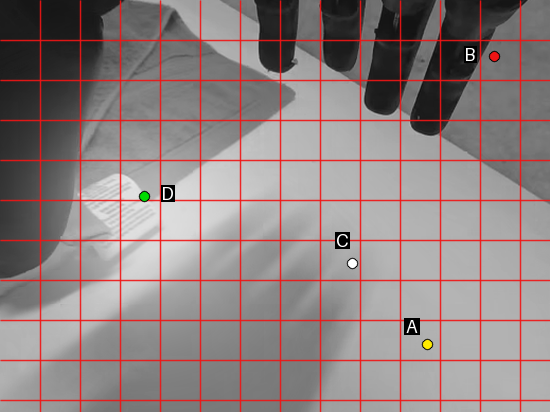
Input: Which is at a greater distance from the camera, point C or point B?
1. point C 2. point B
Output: 2.
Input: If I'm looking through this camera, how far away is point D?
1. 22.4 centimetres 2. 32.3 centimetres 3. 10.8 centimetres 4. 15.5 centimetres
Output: 1.
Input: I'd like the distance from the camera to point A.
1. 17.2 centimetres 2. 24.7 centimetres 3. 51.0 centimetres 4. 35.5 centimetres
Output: 2.
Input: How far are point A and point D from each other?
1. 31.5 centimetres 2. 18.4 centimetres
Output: 2.
